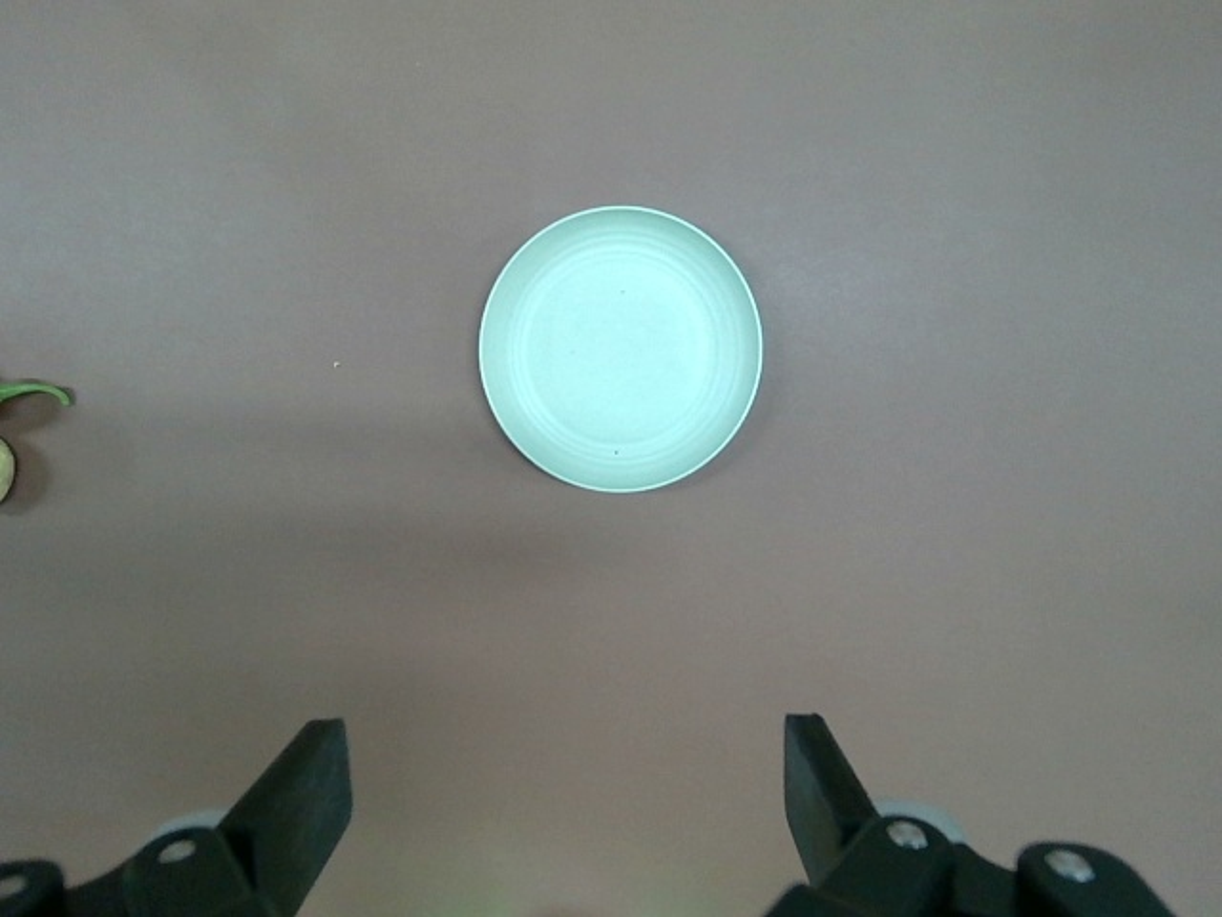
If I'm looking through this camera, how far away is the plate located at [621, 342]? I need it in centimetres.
60.3 centimetres
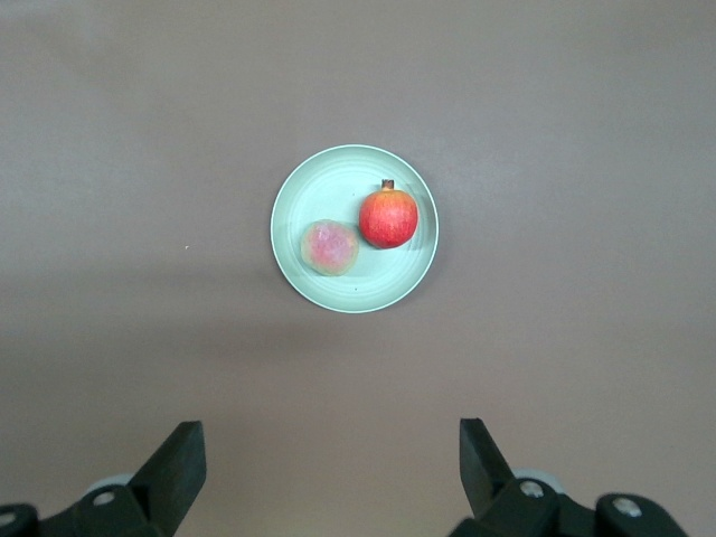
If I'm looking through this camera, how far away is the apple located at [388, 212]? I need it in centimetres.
53.2 centimetres
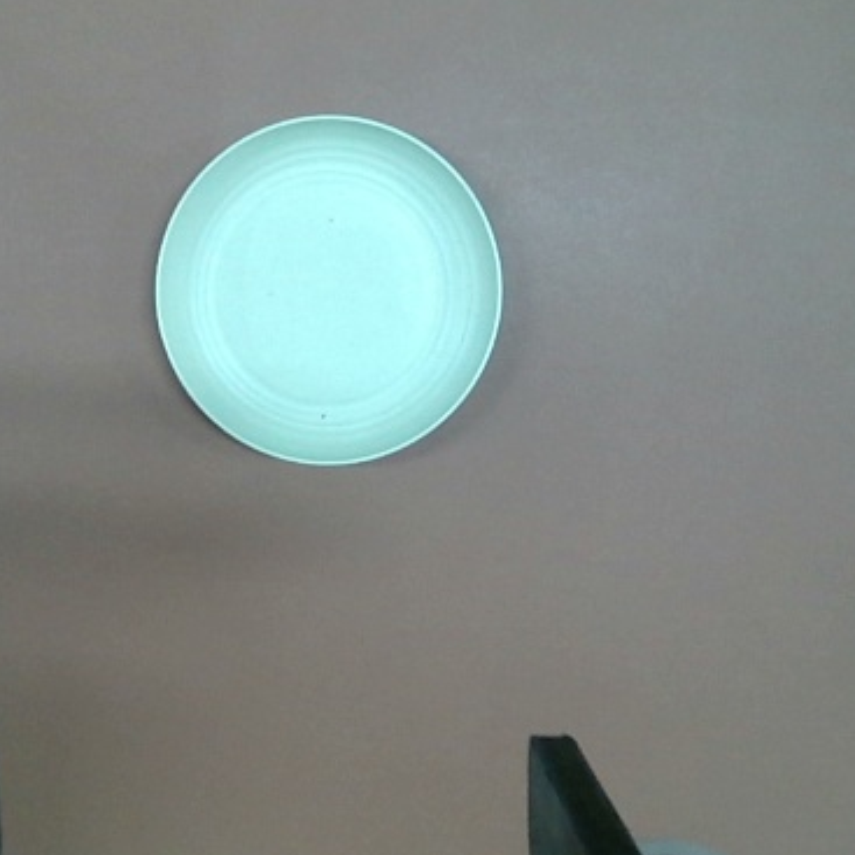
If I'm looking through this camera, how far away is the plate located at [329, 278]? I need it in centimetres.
60.2 centimetres
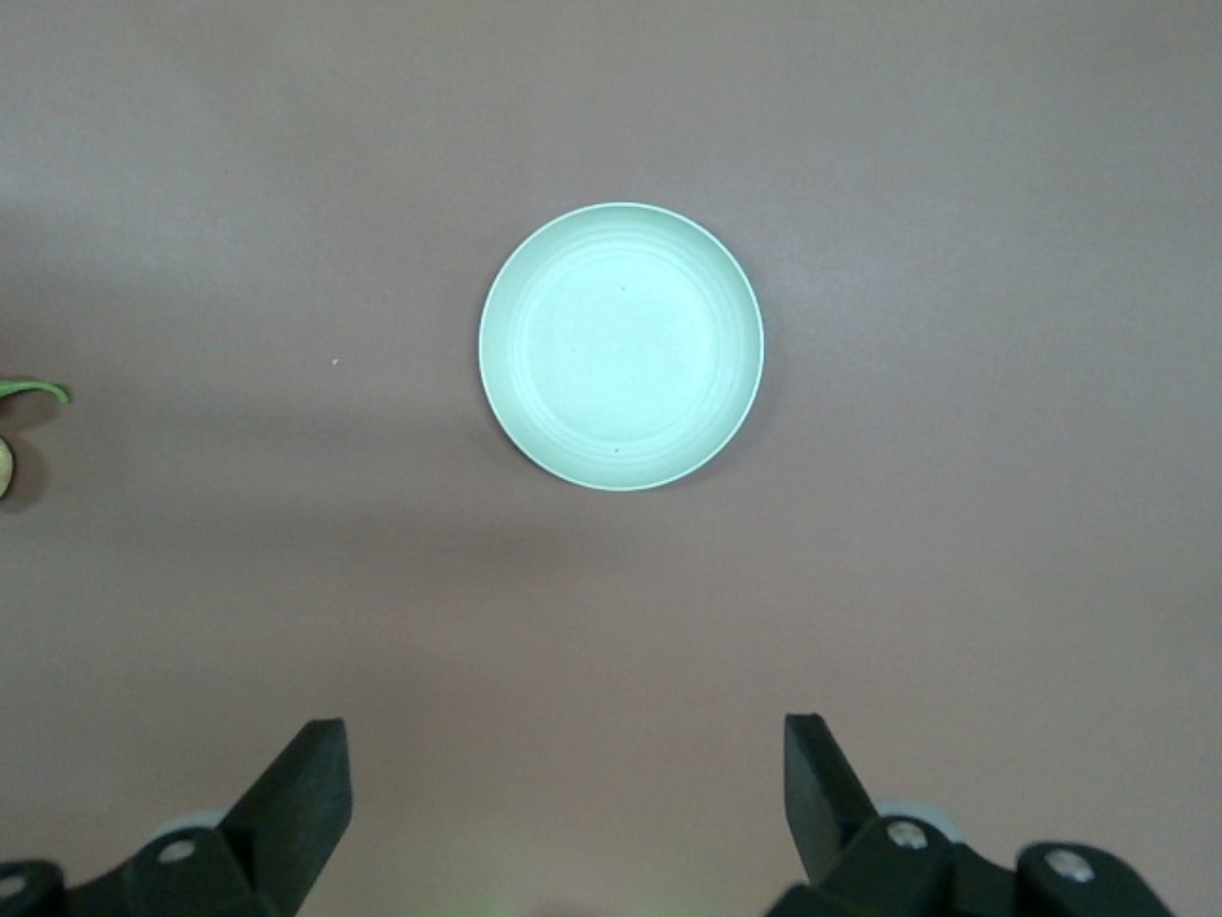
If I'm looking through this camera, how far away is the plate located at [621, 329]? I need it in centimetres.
59.8 centimetres
